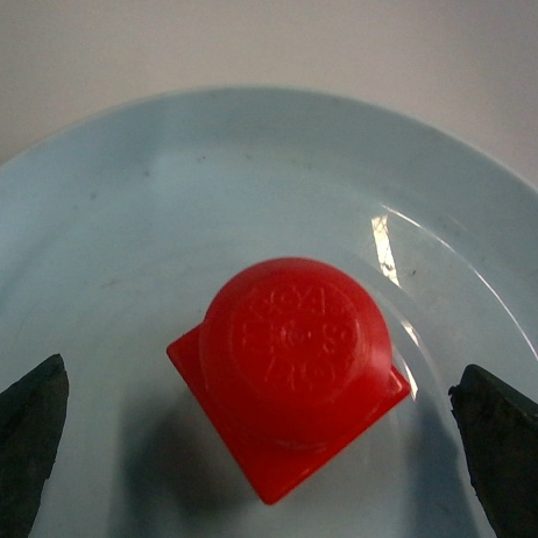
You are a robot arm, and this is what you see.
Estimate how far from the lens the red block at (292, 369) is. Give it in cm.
7.3 cm
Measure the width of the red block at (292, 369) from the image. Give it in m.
0.036 m
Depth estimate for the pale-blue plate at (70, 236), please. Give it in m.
0.130 m
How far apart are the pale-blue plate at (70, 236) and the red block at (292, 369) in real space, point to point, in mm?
82 mm
